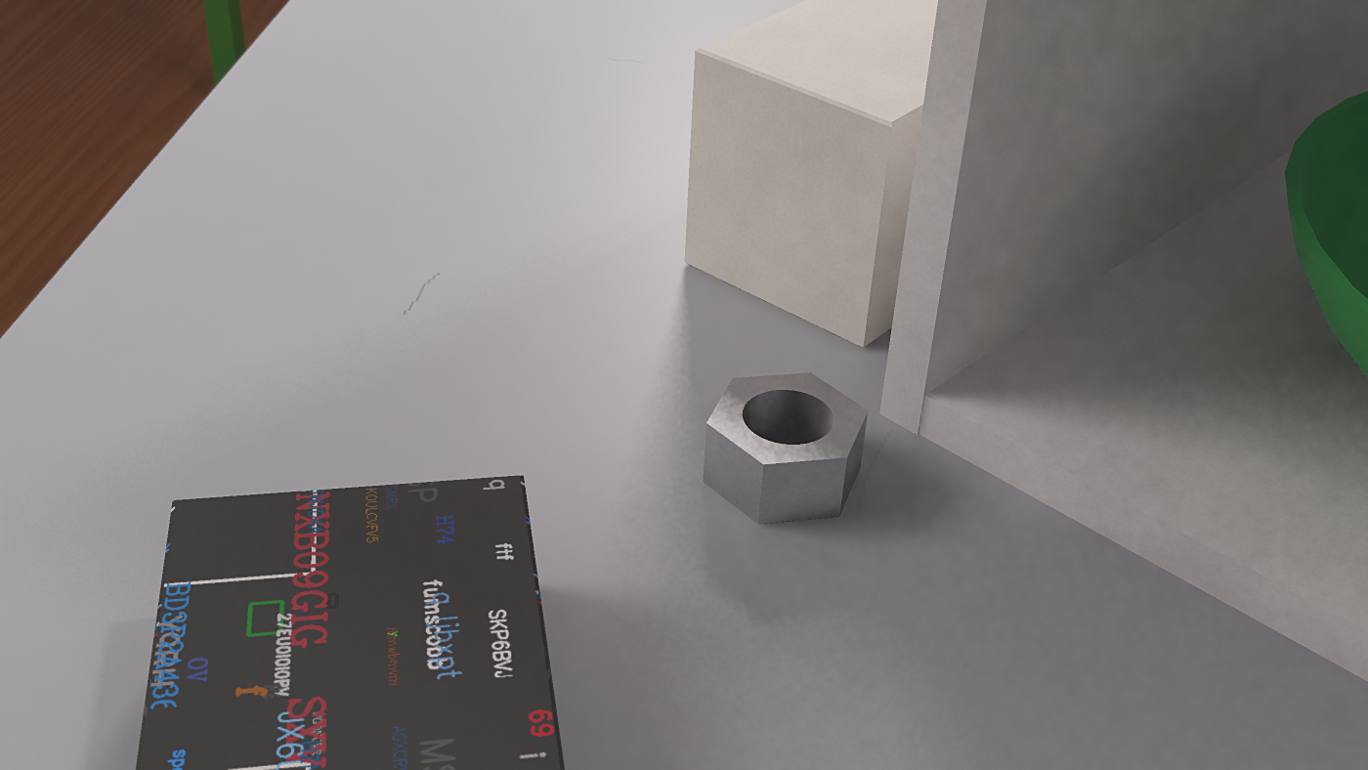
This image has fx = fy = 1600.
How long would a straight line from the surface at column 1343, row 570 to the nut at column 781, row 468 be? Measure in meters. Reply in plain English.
Roughly 0.118 meters.
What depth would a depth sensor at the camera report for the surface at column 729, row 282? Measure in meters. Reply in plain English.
Around 0.432 meters.
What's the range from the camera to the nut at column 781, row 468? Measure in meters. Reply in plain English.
Looks like 0.344 meters.
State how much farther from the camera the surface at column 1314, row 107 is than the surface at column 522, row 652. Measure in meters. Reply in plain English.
0.211 meters farther.
